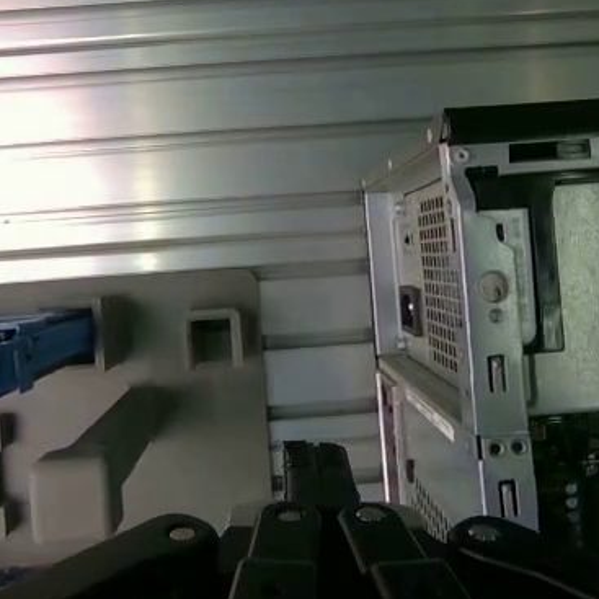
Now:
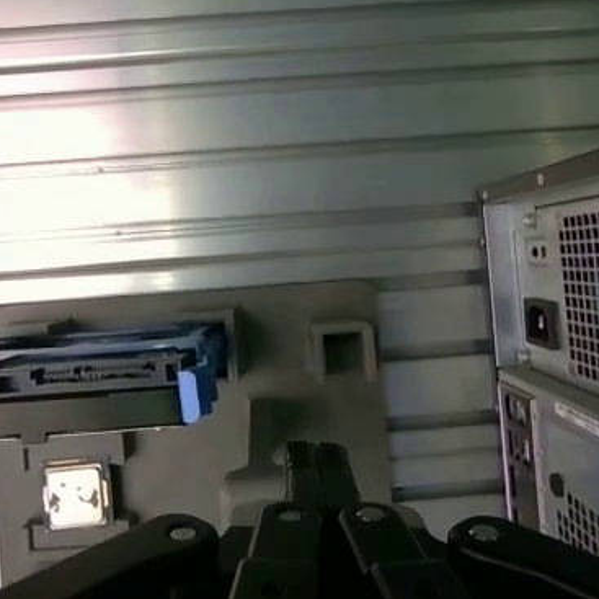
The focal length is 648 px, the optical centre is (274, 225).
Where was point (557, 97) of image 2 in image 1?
[444, 86]
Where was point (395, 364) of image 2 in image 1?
[279, 352]
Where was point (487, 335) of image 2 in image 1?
[370, 323]
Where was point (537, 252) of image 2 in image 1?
[408, 239]
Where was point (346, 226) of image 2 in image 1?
[230, 214]
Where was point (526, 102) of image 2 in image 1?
[412, 91]
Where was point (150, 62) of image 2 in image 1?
[37, 52]
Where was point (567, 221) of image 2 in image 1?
[422, 206]
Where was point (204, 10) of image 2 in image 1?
[91, 0]
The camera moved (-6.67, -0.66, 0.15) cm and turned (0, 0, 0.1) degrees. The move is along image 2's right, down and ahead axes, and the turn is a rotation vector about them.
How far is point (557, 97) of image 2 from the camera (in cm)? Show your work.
Match in image 1: (444, 86)
Lens distortion: small
Without the rotation = (444, 86) rotated by (0, 0, -0.1) degrees = (444, 86)
Shift in x = 444 - 557 = -113 px
Pixels from centre = 444 - 274 = 170 px
Depth = (focal length × move right - pixels from centre × move ahead) / shift = (648 × (-6.67) - 170 × 0.15) / (-113) = (-4322.16 - 25.5) / (-113) = -4347.66 / (-113) = 38.5 cm
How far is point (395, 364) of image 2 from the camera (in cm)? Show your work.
Match in image 1: (279, 352)
Lens distortion: small
Without the rotation = (279, 352) rotated by (0, 0, -0.1) degrees = (279, 352)
Shift in x = 279 - 395 = -116 px
Pixels from centre = 279 - 274 = 5 px
Depth = (focal length × move right - pixels from centre × move ahead) / shift = (648 × (-6.67) - 5 × 0.15) / (-116) = (-4322.16 - 0.75) / (-116) = -4322.91 / (-116) = 37.3 cm
